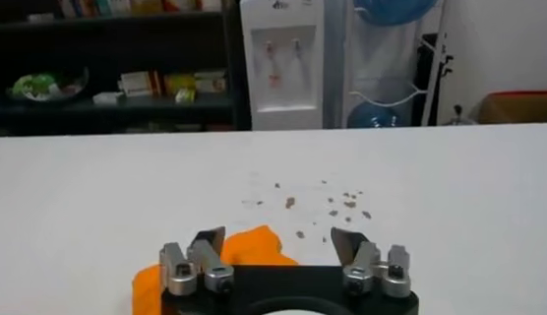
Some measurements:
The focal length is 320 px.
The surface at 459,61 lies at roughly 1.59 metres from the camera.
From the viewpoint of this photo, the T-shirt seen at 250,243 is 0.26 metres away.
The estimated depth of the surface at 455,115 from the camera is 1.71 metres.
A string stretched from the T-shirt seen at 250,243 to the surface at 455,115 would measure 1.77 metres.
